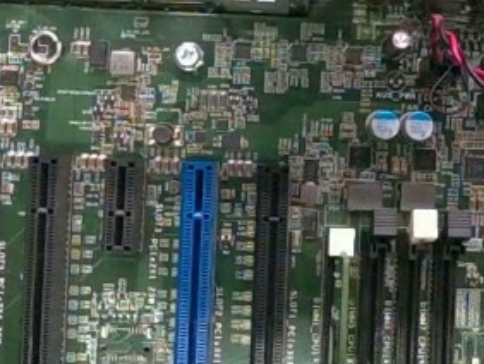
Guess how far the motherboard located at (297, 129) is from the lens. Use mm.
Around 194 mm
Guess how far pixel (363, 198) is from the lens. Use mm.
Around 187 mm
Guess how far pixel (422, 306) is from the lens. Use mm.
Around 191 mm
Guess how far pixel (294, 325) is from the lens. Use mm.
Around 196 mm
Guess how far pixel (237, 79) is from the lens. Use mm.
Around 195 mm
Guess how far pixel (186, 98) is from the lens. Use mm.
Around 196 mm
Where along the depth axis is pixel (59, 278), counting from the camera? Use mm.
Around 199 mm
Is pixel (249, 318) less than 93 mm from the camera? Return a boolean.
False
